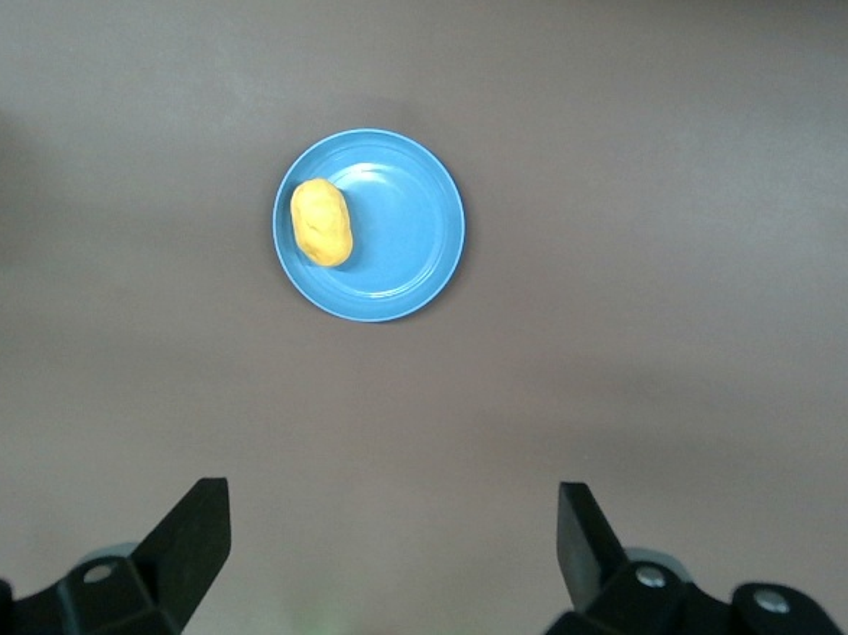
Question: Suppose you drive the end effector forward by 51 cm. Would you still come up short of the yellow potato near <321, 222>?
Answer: No

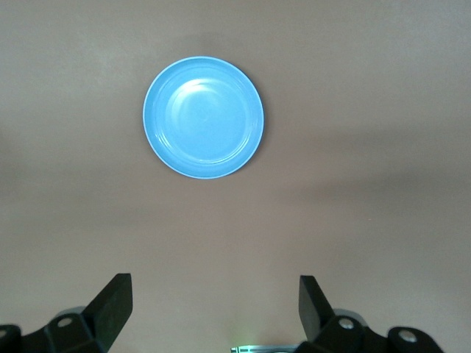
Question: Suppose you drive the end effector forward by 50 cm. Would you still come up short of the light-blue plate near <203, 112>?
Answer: No

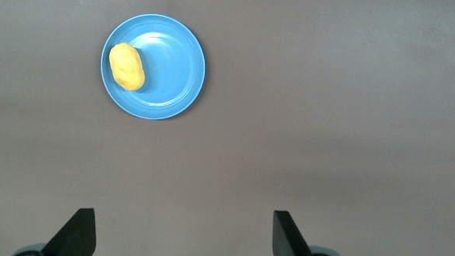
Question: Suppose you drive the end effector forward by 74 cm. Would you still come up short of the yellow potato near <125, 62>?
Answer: No

